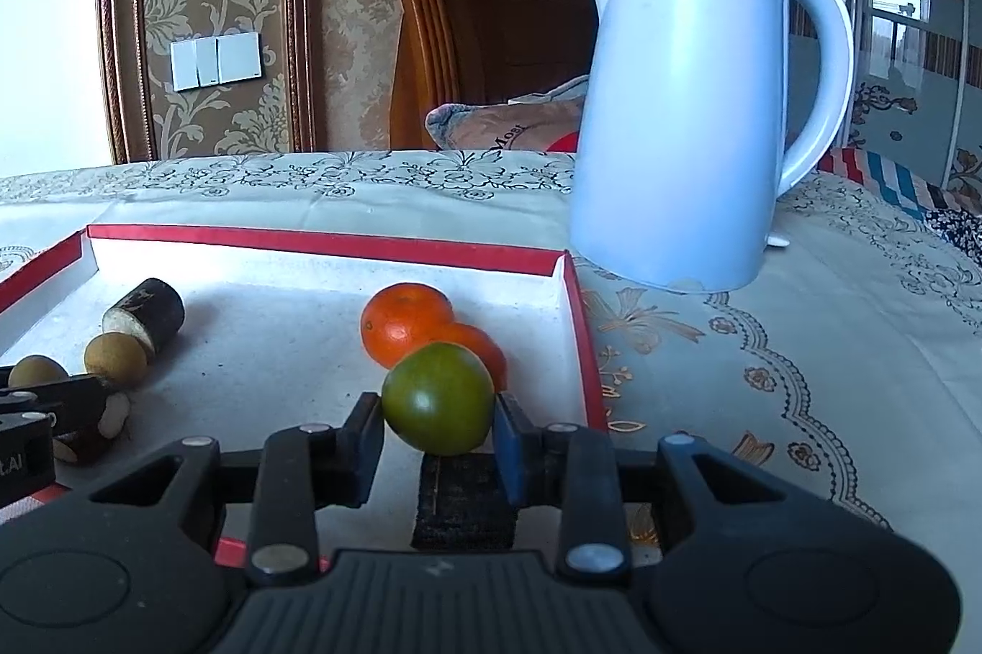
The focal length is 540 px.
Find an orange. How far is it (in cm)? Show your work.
Position in the image: (399, 320)
Edge pixels: (364, 345), (438, 290)
Apparent span = √((438 − 364)² + (345 − 290)²) = 92 px
Real span ≈ 4.2 cm
Distance = focal length × real span / apparent span = 540 × 4.2 / 92 = 24.7 cm
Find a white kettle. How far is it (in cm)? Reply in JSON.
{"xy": [683, 157], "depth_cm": 29.9}
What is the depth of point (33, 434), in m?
0.108
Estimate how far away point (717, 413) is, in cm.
21.5
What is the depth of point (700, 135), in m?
0.291
